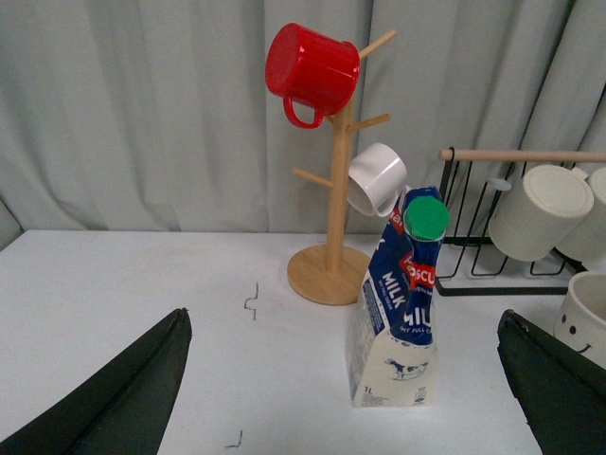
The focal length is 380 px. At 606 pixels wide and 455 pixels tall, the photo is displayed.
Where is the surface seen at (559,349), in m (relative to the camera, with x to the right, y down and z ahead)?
(0.056, 0.025, 0.082)

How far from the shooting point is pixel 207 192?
1.869 feet

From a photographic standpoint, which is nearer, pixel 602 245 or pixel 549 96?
pixel 602 245

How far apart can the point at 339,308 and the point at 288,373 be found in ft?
0.383

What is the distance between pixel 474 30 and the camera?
44.9cm

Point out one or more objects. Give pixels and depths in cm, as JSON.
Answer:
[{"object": "cup", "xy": [587, 318], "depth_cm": 35.0}, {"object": "milk", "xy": [402, 313], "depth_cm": 28.5}]

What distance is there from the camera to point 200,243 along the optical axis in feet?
1.961

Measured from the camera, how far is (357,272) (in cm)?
52.0

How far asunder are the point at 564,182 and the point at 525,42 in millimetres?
172

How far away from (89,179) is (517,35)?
1.947 feet

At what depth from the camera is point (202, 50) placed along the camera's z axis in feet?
1.473

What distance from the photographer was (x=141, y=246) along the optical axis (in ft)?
1.927

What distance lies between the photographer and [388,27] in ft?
1.406

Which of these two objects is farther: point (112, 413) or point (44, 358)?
point (44, 358)

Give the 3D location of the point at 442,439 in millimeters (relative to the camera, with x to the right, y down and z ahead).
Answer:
(125, 184, 335)

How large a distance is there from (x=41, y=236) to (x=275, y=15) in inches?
19.78

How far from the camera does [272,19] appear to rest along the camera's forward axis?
1.408 feet
